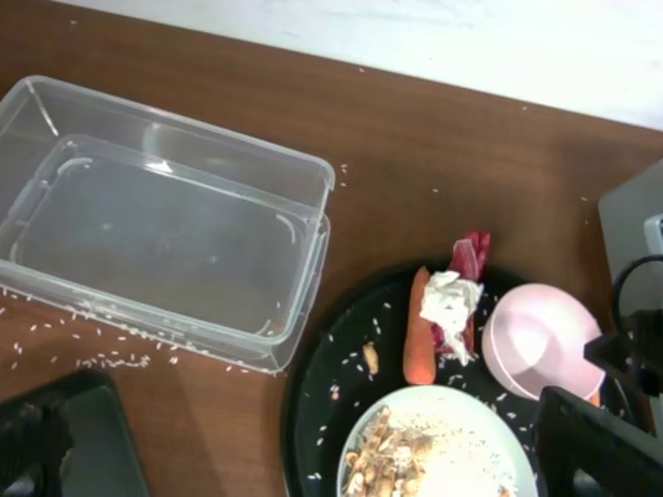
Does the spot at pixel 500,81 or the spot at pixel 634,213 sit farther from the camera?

The spot at pixel 500,81

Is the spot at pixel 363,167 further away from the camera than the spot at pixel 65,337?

Yes

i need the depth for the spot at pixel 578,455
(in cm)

8.4 cm

